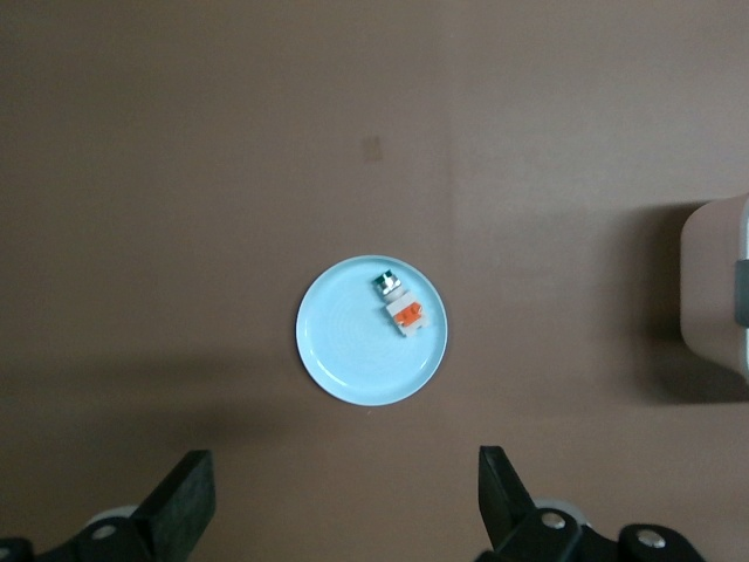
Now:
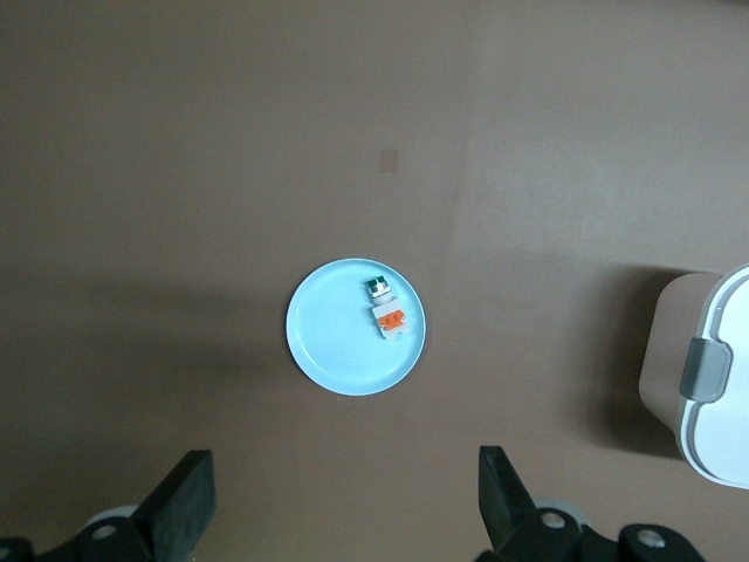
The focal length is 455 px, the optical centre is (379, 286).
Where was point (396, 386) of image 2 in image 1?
[427, 386]
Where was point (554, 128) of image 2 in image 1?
[535, 82]
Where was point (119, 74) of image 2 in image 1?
[71, 114]
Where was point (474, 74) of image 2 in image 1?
[442, 43]
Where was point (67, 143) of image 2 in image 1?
[27, 197]
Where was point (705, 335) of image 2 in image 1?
[748, 256]
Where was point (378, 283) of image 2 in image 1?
[387, 279]
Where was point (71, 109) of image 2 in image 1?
[26, 160]
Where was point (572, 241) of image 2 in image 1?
[579, 195]
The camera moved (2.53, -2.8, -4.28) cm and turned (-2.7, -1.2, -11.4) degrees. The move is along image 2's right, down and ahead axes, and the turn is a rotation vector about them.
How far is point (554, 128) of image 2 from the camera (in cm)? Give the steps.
Match in image 1: (535, 82)
Lens distortion: small
With the camera's turn undone = (535, 82) rotated by (2.7, 1.2, 11.4) degrees = (590, 91)
Parallax in y = 91 − 128 = -37 px
Pixels from centre = 91 − 286 = -195 px
Depth = (focal length × move down − pixels from centre × move ahead) ÷ parallax = (455 × (-2.8) − (-195) × (-4.28)) ÷ (-37) = (-1274 − 834.6) ÷ (-37) = -2108.6 ÷ (-37) = 57.0 cm
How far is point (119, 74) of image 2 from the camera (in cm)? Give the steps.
Match in image 1: (71, 114)
Lens distortion: small
With the camera's turn undone = (71, 114) rotated by (2.7, 1.2, 11.4) degrees = (120, 34)
Parallax in y = 34 − 74 = -40 px
Pixels from centre = 34 − 286 = -252 px
Depth = (focal length × move down − pixels from centre × move ahead) ÷ parallax = (455 × (-2.8) − (-252) × (-4.28)) ÷ (-40) = (-1274 − 1078.56) ÷ (-40) = -2352.56 ÷ (-40) = 58.8 cm
